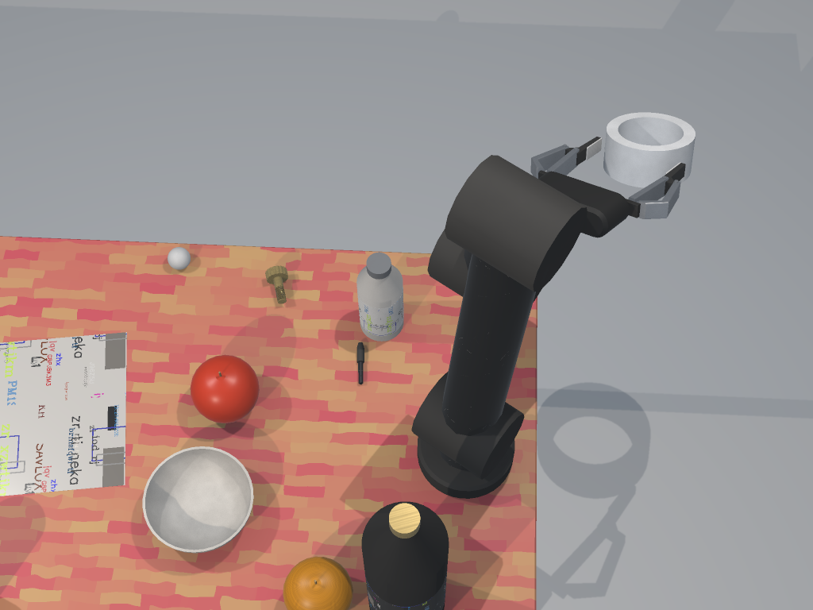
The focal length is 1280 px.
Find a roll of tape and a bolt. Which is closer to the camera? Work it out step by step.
Roll of tape: pixel (643, 158), depth ≈ 145.7 cm
Bolt: pixel (278, 279), depth ≈ 166.9 cm
Comparison: 145.7 < 166.9
Closer to the camera: roll of tape
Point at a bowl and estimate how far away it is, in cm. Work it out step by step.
Position in the image: (198, 499)
Endpoints: (143, 499), (252, 499)
Size in pixels = 252 - 143 = 109 px
True size ≈ 13.0 cm
Distance from the camera = focal length · true size / size in pixels = 1280 · 13.0 / 109 = 152.7 cm
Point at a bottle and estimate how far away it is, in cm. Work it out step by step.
Position in the image: (406, 558)
Endpoints: (363, 555), (448, 555)
Size in pixels = 448 - 363 = 85 px
True size ≈ 8.5 cm
Distance from the camera = focal length · true size / size in pixels = 1280 · 8.5 / 85 = 128.0 cm
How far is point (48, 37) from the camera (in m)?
2.659
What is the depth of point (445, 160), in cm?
250.8
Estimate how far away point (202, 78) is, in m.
2.606
